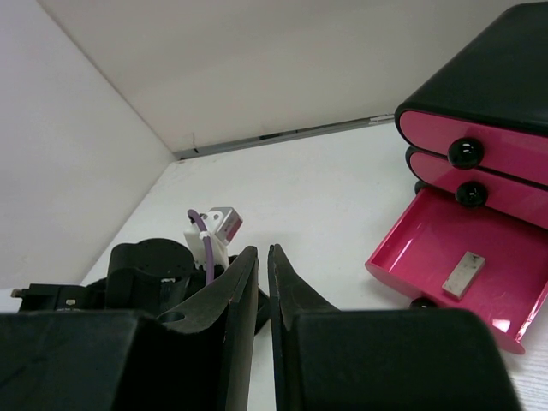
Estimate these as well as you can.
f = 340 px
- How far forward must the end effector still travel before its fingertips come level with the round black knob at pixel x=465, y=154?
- 15.4 cm
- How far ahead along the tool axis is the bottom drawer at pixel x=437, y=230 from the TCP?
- 17.0 cm
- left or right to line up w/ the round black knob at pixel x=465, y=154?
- right
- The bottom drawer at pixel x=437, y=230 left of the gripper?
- no
